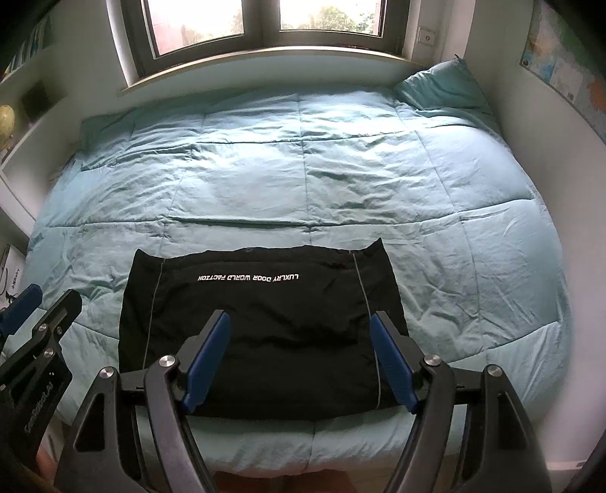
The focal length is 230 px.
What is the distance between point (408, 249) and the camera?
48.8 centimetres

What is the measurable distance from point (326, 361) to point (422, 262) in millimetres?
303

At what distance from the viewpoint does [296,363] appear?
321mm

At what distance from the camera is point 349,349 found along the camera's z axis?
1.102 ft

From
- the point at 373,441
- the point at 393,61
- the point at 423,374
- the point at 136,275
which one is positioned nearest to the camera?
the point at 423,374

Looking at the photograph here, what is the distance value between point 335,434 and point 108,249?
2.298 feet

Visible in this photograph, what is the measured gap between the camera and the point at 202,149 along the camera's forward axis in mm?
665

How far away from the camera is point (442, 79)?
1.793 feet

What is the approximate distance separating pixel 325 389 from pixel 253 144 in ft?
2.25

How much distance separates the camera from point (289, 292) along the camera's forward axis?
364 millimetres

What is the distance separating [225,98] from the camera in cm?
75.1

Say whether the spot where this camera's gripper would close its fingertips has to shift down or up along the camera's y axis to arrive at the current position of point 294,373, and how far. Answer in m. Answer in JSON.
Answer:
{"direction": "down", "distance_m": 0.140}

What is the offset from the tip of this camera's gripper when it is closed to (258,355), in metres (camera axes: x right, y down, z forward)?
(-0.067, 0.115, 0.189)

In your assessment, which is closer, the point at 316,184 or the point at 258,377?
the point at 258,377

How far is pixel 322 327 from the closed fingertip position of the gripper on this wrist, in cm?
23.0

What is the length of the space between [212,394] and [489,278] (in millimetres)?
576

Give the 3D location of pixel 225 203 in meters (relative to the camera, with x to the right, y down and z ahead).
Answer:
(-0.197, -0.125, 0.570)

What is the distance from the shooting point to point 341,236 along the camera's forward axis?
523mm

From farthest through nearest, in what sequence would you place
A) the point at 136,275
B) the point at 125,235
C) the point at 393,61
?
the point at 393,61, the point at 125,235, the point at 136,275

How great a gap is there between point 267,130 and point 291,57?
33.8 centimetres

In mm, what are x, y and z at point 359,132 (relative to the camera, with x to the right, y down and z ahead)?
(182, -384, 668)

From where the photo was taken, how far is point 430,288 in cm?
44.1

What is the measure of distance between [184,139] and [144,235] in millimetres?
398

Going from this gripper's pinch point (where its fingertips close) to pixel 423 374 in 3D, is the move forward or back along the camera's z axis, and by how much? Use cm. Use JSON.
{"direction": "back", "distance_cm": 5.6}

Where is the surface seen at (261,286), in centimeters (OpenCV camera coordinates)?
(-6.6, 5.4, 36.7)

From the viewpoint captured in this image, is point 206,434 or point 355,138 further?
point 355,138

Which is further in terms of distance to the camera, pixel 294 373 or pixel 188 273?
pixel 188 273
